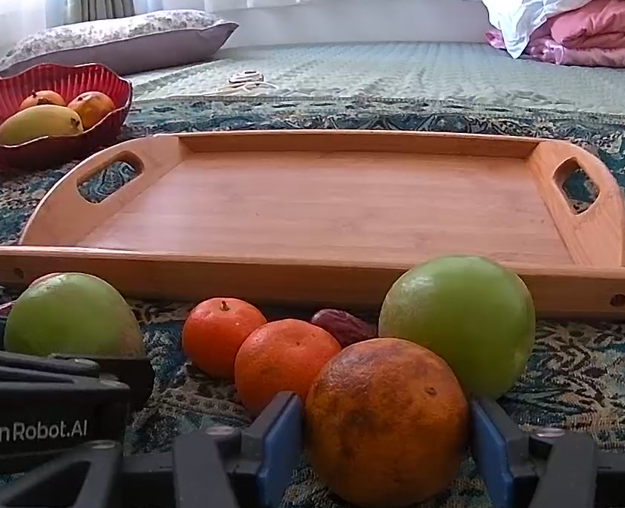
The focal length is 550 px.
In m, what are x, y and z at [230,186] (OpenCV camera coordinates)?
(-0.062, -0.051, 0.411)

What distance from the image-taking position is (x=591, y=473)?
72 mm

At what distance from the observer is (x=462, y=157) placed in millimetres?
450

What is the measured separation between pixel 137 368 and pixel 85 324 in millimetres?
28

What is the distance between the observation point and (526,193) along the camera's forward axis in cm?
37.1

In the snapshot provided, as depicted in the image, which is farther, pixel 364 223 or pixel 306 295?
pixel 364 223

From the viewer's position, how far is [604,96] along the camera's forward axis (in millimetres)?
826

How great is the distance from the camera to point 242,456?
100mm

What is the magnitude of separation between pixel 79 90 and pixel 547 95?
2.326 feet

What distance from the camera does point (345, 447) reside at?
0.125 metres

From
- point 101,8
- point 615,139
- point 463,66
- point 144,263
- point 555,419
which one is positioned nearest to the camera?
point 555,419

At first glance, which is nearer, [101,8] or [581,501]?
[581,501]

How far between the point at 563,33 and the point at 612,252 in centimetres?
118.9

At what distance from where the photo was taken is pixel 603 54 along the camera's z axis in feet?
3.882

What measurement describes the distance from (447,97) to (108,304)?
0.634 m

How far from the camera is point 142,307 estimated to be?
0.272 metres

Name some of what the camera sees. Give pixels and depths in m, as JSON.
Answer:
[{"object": "brownish orange", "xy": [387, 420], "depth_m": 0.123}, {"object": "wooden tray", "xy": [334, 203], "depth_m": 0.364}]

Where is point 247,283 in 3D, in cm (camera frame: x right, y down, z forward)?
(-3.1, 1.4, 25.9)
